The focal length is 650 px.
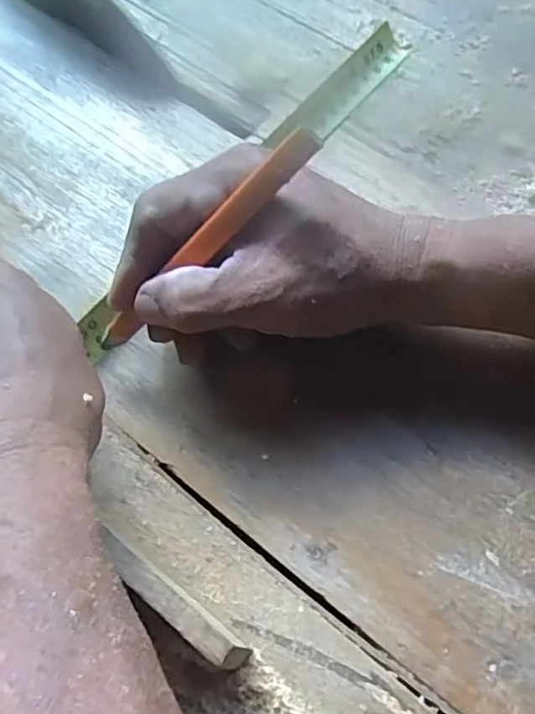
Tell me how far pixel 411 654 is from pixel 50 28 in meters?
0.42

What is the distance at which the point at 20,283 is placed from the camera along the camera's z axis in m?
0.23

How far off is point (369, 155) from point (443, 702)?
26.9 cm

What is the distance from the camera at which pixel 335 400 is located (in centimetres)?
29.4

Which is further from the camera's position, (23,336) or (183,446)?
(183,446)

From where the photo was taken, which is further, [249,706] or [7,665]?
[249,706]

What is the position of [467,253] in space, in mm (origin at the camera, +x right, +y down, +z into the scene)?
(77, -40, 250)

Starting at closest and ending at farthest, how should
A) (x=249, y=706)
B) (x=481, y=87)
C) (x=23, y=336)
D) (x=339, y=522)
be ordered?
(x=23, y=336) < (x=249, y=706) < (x=339, y=522) < (x=481, y=87)

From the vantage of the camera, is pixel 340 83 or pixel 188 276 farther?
pixel 340 83

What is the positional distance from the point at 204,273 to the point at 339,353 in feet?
0.27

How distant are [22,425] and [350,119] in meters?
0.27

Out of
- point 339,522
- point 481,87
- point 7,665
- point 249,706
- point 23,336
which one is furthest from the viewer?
point 481,87

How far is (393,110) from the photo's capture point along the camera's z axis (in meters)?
0.37

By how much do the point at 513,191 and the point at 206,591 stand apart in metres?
0.25

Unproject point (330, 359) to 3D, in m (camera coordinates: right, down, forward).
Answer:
(0.029, 0.001, 0.299)

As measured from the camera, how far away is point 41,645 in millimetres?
131

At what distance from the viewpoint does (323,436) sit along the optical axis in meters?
0.29

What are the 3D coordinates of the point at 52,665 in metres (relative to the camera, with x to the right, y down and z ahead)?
(-0.043, 0.062, 0.129)

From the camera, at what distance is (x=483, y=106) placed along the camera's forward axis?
36.3 centimetres

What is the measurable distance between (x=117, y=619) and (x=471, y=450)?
0.19 m

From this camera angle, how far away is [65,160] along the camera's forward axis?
37.2cm

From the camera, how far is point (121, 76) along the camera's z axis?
0.40 m

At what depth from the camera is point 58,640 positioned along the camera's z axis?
13.3 cm
